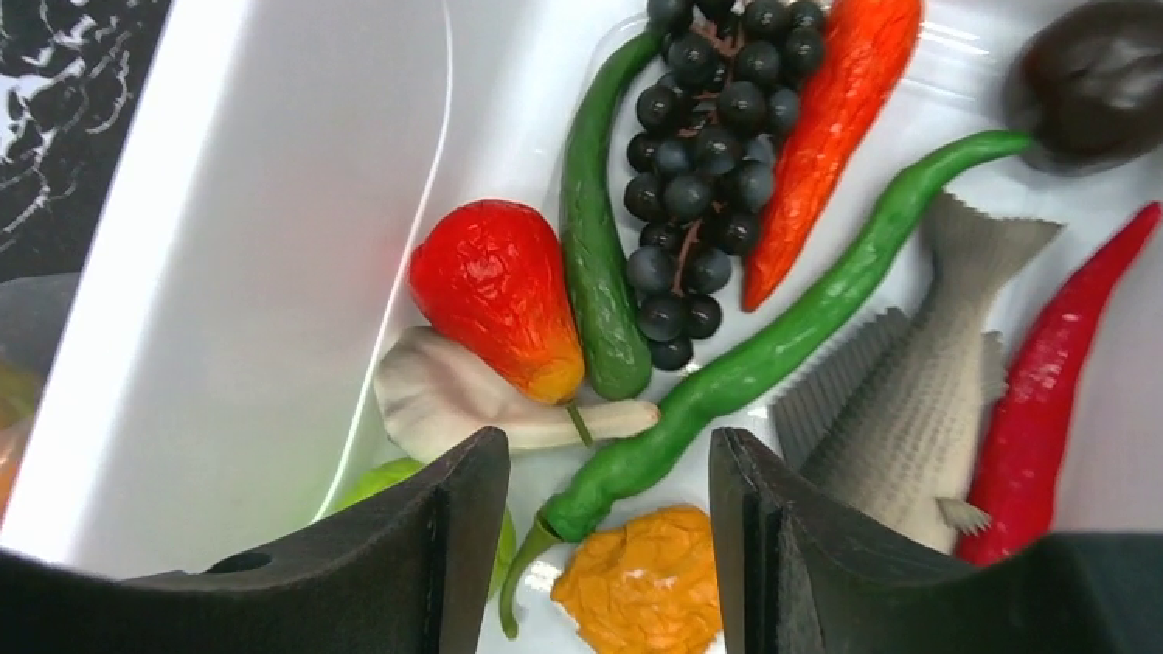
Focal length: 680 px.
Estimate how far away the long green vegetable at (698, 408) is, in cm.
26.5
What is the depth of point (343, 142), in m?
0.198
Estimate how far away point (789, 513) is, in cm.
9.1
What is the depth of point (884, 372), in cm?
25.6
